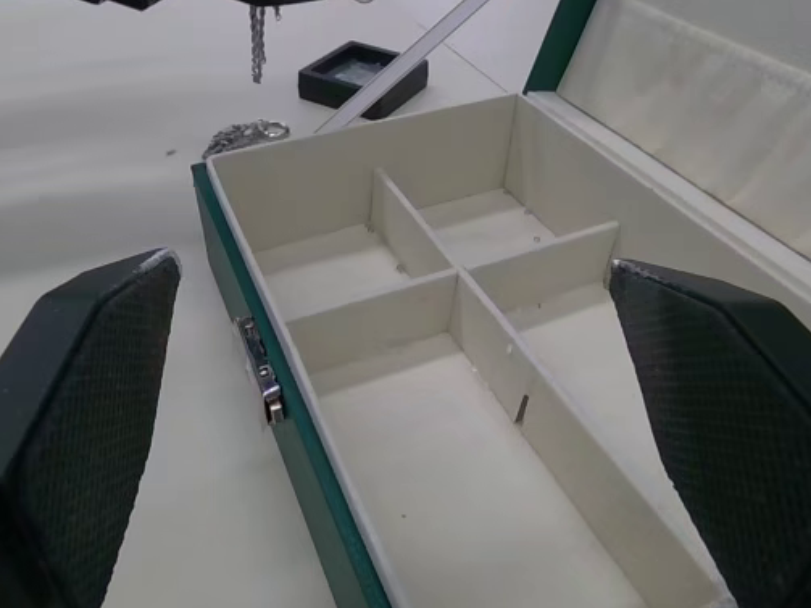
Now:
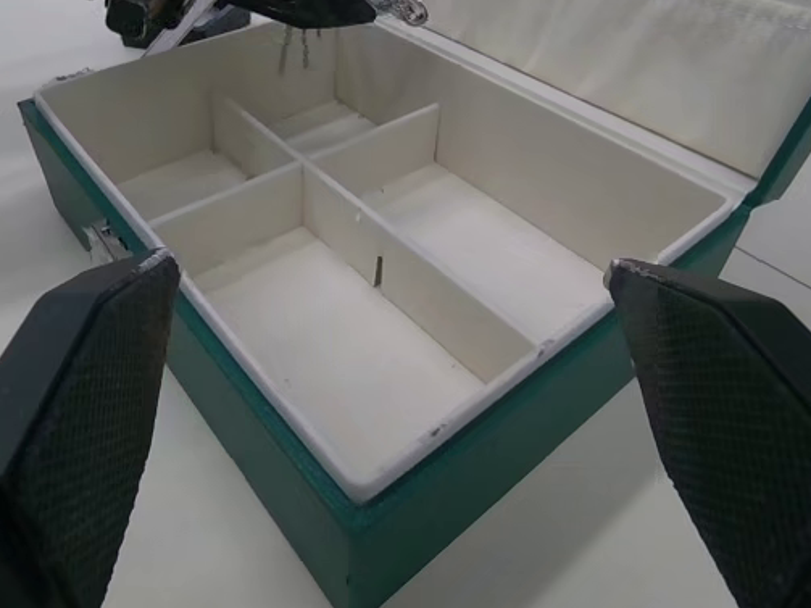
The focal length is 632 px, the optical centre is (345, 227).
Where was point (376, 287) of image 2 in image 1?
[517, 425]
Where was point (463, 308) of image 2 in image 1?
[615, 488]
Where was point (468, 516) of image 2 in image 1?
out of view
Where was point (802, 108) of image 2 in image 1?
out of view
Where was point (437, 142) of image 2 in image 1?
[609, 262]
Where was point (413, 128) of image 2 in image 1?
[585, 246]
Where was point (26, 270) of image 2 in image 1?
[169, 322]
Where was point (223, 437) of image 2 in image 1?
[325, 570]
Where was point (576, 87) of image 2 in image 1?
[792, 238]
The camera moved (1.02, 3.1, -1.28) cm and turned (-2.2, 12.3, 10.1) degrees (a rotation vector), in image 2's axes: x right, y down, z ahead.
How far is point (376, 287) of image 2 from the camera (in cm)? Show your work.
Match in image 1: (517, 425)
Lens distortion: small
Corrected for the turn = (517, 425) rotated by (2.2, -12.3, -10.1) degrees = (405, 372)
Parallax in y = 372 - 287 = 85 px
Pixels from centre = 372 - 227 = 145 px
Depth = (focal length * move down - pixels from centre * move ahead) / parallax = (632 * 3.1 - 145 * (-1.28)) / 85 = (1959.2 - (-185.6)) / 85 = 2144.8 / 85 = 25.2 cm
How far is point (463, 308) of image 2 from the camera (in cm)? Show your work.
Match in image 1: (615, 488)
Lens distortion: small
Corrected for the turn = (615, 488) rotated by (2.2, -12.3, -10.1) degrees = (499, 408)
Parallax in y = 408 - 308 = 100 px
Pixels from centre = 408 - 227 = 181 px
Depth = (focal length * move down - pixels from centre * move ahead) / parallax = (632 * 3.1 - 181 * (-1.28)) / 100 = (1959.2 - (-231.68)) / 100 = 2190.88 / 100 = 21.9 cm
